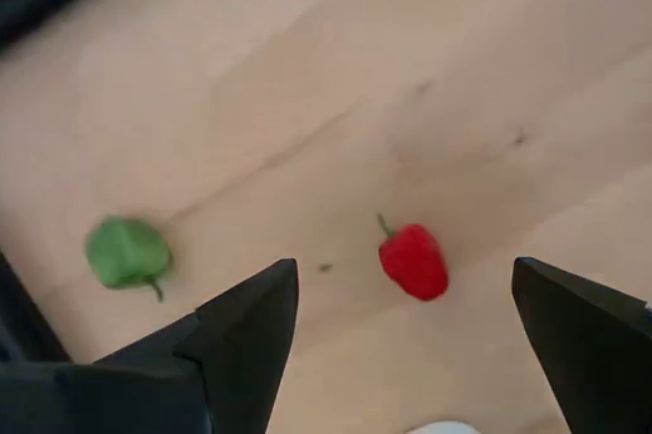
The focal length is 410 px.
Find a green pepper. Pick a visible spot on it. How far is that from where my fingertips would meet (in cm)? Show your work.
Where the fingertips would meet: at (404, 283), depth ≈ 11.0 cm
Green pepper: at (130, 257), depth ≈ 18.8 cm
Ahead = object depth - fingertip depth = 18.8 - 11.0 = 7.8 cm
Right of the fingertips ≈ -12.0 cm
Down from the fingertips ≈ 0.2 cm
Straight-line distance = √(ahead² + right² + down²) = √(7.8² + (-12.0)² + 0.2²) = 14.3 cm
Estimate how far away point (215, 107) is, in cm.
19.8
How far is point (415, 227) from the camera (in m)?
0.194
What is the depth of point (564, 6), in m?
0.185
